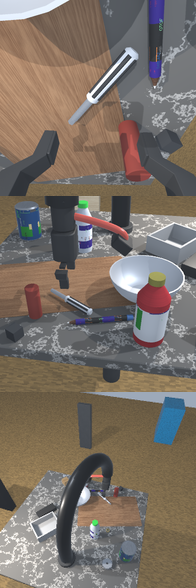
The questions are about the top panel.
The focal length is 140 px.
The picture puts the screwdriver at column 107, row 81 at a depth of 0.159 m.
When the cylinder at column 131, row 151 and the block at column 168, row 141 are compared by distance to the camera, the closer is the cylinder.
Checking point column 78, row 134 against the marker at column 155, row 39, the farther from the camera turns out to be point column 78, row 134.
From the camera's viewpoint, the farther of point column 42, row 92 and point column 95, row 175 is point column 95, row 175.
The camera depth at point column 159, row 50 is 0.145 m.
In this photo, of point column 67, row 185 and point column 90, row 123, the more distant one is point column 67, row 185.
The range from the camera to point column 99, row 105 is 0.203 m.
